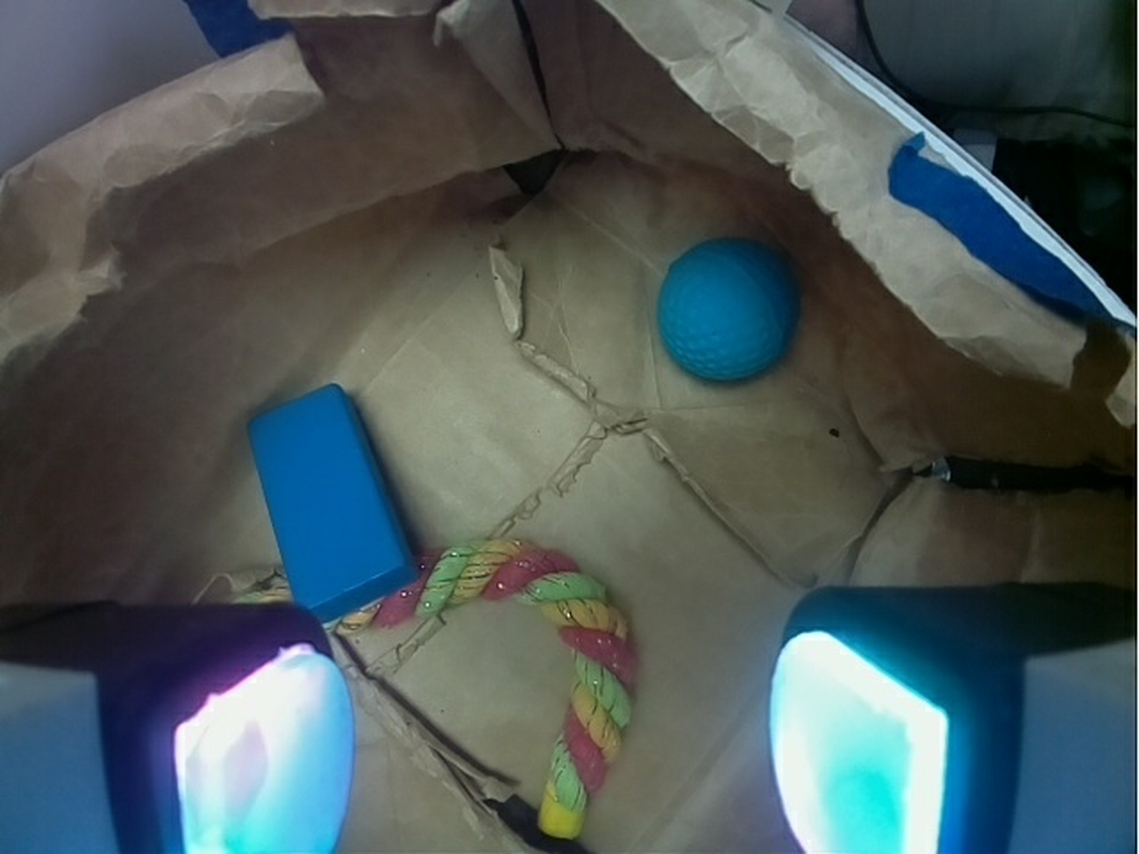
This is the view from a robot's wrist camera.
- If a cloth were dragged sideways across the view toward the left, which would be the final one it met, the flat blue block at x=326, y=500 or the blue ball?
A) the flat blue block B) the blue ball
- A
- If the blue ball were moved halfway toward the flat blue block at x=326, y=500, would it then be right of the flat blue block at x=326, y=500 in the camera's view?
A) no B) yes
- B
